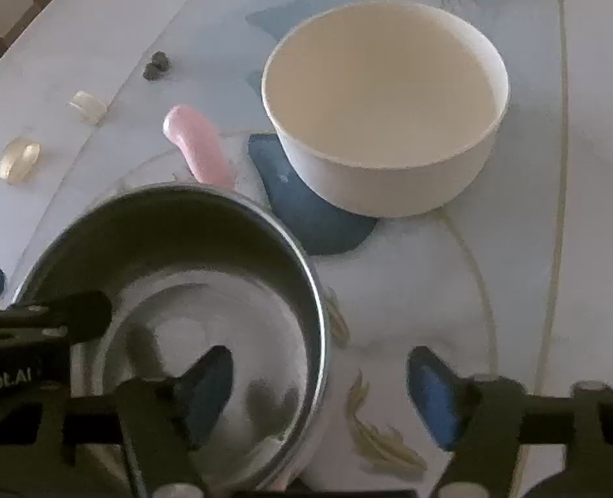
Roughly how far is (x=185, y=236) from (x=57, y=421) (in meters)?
0.12

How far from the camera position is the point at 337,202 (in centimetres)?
22.6

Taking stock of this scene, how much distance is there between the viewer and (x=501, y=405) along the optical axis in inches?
3.20

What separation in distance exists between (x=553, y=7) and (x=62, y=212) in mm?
375

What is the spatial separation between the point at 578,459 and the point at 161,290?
0.557 ft

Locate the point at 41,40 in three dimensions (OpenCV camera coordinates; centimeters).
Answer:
(-25.1, -19.5, 37.6)

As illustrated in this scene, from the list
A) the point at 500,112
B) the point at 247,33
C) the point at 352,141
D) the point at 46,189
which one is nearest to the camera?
the point at 500,112

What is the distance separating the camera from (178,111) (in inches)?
7.37

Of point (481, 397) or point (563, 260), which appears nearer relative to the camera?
point (481, 397)

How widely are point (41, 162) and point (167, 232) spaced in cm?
18.3

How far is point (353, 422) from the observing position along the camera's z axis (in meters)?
0.20

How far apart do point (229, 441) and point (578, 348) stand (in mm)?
158

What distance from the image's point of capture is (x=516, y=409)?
79mm

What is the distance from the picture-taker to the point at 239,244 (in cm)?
18.0

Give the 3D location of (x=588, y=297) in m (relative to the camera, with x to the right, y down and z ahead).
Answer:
(0.136, 0.024, 0.205)

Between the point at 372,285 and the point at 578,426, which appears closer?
the point at 578,426

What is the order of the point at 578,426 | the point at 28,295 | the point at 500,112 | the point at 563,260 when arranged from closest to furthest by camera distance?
the point at 578,426
the point at 28,295
the point at 500,112
the point at 563,260

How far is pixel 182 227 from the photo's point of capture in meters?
0.18

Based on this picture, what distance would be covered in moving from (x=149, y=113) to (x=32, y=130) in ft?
0.35

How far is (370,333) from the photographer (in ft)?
0.71

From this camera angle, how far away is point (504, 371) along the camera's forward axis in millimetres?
197

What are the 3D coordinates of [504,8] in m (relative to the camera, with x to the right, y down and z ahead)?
(0.144, -0.177, 0.302)

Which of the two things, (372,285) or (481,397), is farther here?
(372,285)
